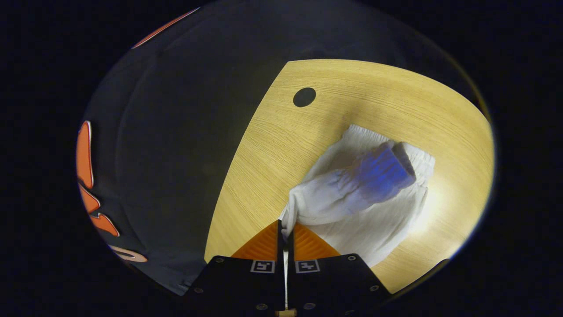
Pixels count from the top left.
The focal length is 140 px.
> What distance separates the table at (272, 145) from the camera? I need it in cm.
31 centimetres
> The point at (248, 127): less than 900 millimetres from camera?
yes
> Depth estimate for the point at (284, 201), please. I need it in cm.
25 centimetres
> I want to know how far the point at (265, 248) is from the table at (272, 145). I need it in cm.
25 centimetres
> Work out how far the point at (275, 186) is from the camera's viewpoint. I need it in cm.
28 centimetres
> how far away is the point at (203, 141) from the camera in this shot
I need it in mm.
326 millimetres
